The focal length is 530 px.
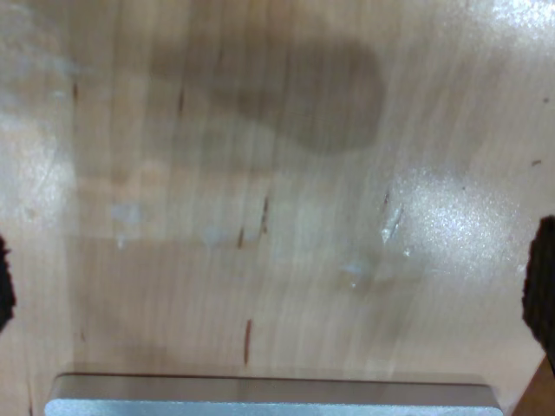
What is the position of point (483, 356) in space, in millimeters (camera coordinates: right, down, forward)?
(62, 47, 166)

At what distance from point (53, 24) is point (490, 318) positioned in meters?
0.14

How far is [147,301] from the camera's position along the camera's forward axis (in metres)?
0.14

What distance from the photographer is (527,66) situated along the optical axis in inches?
4.69

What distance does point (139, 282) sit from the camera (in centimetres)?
14.0

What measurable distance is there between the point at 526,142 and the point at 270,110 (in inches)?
2.48

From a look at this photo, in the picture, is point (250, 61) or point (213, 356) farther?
point (213, 356)

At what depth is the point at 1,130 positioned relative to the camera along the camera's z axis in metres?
0.12

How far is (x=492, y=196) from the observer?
13.6cm

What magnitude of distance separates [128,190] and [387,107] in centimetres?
6.4

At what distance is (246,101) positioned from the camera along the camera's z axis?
0.12 m

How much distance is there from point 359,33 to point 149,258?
0.247 ft

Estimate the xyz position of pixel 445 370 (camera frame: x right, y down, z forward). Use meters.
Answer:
(0.051, 0.052, 0.168)

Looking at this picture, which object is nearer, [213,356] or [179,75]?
[179,75]

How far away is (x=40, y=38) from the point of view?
0.11 metres

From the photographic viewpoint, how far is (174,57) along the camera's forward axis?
111mm

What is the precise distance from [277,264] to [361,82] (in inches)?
2.07

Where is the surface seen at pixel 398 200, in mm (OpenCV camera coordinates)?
(29, -1, 134)

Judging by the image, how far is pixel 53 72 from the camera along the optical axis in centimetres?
11.0
